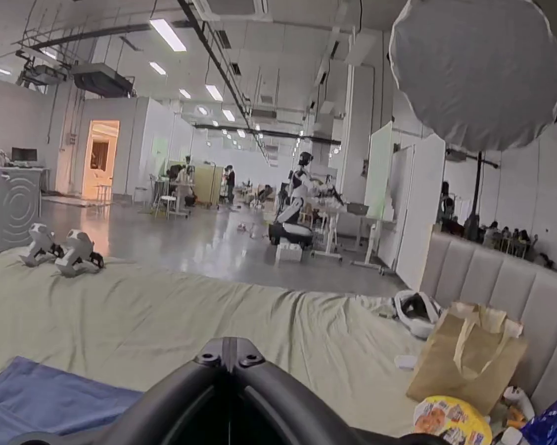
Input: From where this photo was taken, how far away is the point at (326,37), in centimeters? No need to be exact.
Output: about 603 centimeters
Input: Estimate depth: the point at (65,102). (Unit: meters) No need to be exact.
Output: about 5.55 meters
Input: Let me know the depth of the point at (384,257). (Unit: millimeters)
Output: about 4205 millimeters
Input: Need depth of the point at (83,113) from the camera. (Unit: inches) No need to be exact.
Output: about 249 inches
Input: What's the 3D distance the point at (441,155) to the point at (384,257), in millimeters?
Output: about 2028 millimeters
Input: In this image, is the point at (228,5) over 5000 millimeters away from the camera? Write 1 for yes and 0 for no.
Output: 0
